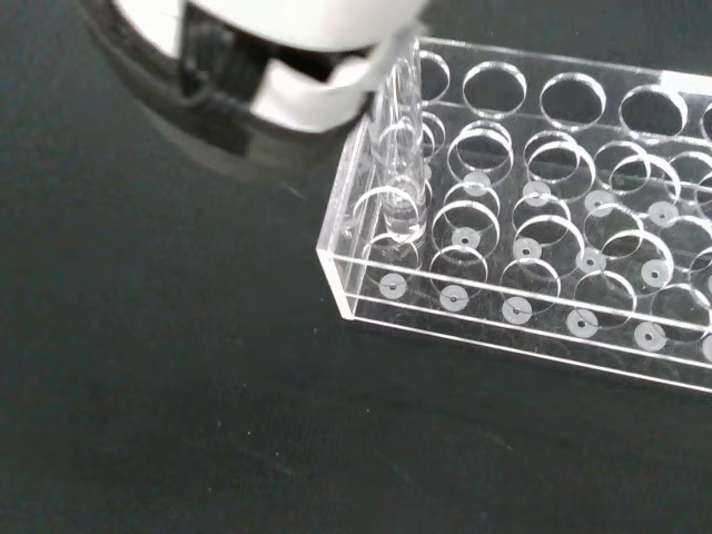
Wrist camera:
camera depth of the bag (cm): Not in the image
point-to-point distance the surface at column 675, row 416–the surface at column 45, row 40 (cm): 32
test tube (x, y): column 401, row 155
